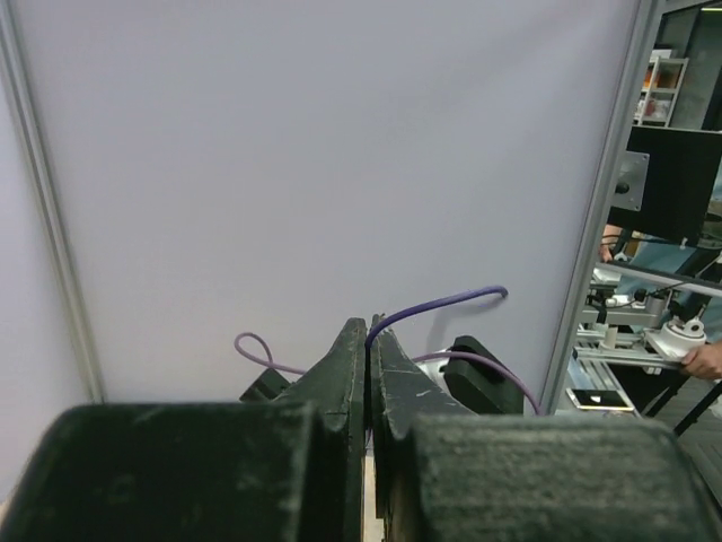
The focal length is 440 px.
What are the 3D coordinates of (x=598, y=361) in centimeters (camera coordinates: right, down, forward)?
(69.0, 26.9, 130.3)

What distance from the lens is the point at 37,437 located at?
893 millimetres

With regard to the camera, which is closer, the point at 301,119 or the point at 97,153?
the point at 301,119

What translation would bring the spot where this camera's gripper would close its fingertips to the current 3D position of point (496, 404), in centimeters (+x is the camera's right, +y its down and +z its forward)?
(14.8, 13.4, 35.5)

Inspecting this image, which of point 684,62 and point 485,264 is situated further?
point 684,62

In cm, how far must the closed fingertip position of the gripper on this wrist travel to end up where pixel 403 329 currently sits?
75.3

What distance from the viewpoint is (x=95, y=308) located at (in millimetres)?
954

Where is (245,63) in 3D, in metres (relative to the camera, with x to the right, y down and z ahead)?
(-0.198, -0.339, 0.715)

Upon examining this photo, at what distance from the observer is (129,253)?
0.89m

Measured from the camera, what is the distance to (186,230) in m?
0.85

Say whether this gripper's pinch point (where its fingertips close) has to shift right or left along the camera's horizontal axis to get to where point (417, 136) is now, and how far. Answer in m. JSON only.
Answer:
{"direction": "right", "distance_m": 0.084}

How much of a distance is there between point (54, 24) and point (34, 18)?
0.03m

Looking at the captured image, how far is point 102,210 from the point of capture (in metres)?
0.85

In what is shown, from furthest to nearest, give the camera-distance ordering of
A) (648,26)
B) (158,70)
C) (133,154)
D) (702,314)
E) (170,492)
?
1. (702,314)
2. (133,154)
3. (158,70)
4. (648,26)
5. (170,492)

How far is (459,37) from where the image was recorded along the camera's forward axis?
66.9 cm

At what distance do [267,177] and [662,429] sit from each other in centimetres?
80.4

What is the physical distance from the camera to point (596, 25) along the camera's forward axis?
25.37 inches

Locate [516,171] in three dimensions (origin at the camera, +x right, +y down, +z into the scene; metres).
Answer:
(0.251, -0.169, 0.740)

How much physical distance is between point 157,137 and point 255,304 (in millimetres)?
361

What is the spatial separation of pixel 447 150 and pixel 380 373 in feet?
2.27

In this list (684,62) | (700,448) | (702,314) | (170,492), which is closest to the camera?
(170,492)

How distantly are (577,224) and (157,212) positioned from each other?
77.5 cm

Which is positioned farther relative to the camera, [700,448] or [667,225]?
[700,448]

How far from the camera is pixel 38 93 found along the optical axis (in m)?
0.77

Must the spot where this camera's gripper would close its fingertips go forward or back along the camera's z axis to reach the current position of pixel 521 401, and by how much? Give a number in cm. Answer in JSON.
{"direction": "forward", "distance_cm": 40.9}

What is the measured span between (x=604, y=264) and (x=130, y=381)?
1.14 m

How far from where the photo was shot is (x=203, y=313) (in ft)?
3.04
